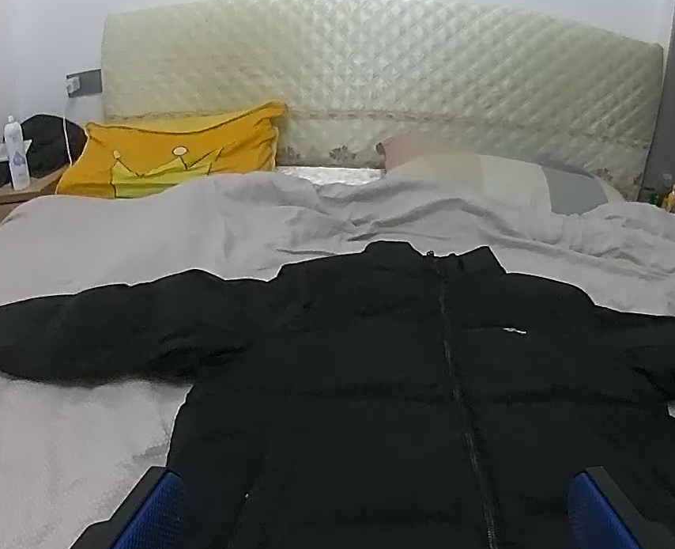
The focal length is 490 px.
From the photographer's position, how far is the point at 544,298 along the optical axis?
0.686 meters

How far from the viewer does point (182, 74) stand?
1.353 m

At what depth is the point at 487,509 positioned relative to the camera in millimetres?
364

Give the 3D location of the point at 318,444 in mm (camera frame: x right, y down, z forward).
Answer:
(-20, 161, 446)

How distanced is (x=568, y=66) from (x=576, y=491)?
1.470 m

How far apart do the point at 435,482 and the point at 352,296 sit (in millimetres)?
328

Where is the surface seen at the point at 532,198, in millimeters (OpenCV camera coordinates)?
(462, -190, 1097)

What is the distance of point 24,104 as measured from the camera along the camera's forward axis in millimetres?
1507

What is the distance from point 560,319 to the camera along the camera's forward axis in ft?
2.143

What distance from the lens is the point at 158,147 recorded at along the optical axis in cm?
127.8

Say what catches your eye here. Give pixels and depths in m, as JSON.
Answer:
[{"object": "quilted headboard", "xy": [378, 78], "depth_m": 1.339}, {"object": "black puffer jacket", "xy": [426, 434], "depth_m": 0.453}, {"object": "yellow pillow", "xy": [173, 157], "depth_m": 1.249}]

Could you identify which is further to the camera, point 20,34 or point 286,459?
point 20,34

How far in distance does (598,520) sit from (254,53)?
145.5 cm

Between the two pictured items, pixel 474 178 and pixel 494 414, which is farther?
pixel 474 178

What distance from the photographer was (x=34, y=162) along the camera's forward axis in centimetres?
135.3

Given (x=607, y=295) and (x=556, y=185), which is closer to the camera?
(x=607, y=295)

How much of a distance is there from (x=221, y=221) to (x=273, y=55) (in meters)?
0.682

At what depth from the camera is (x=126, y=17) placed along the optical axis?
4.209ft
